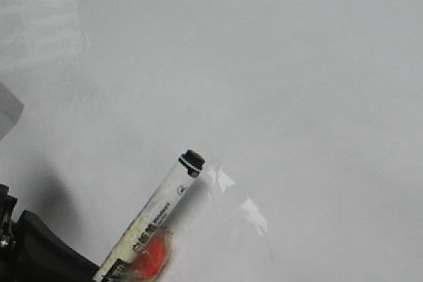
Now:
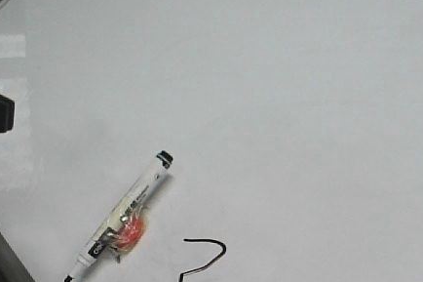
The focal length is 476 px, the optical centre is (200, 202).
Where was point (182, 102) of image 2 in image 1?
[228, 57]
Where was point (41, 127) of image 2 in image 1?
[52, 62]
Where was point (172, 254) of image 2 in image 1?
out of view
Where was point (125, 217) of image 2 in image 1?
[139, 245]
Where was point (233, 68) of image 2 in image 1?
[307, 7]
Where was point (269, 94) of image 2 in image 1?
[359, 65]
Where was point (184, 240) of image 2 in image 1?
out of view
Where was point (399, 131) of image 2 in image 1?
out of view
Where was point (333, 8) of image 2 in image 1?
out of view
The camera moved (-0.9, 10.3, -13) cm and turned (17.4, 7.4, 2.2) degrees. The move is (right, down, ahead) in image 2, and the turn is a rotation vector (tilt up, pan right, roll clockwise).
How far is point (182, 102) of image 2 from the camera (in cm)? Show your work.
Match in image 1: (228, 57)
Lens distortion: small
Without the rotation = (228, 57) rotated by (-17.4, -7.4, -2.2) degrees = (163, 206)
Disparity in y = 206 - 102 = 104 px
Pixels from centre = 206 - 202 = 4 px
Depth = (focal length * move down - pixels from centre * move ahead) / disparity = (476 * 10.3 - 4 * (-13)) / 104 = (4902.8 - (-52)) / 104 = 4954.8 / 104 = 47.6 cm
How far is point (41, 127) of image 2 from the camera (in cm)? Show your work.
Match in image 1: (52, 62)
Lens distortion: small
Without the rotation = (52, 62) rotated by (-17.4, -7.4, -2.2) degrees = (-14, 214)
Disparity in y = 214 - 127 = 87 px
Pixels from centre = 214 - 202 = 12 px
Depth = (focal length * move down - pixels from centre * move ahead) / disparity = (476 * 10.3 - 12 * (-13)) / 87 = (4902.8 - (-156)) / 87 = 5058.8 / 87 = 58.1 cm
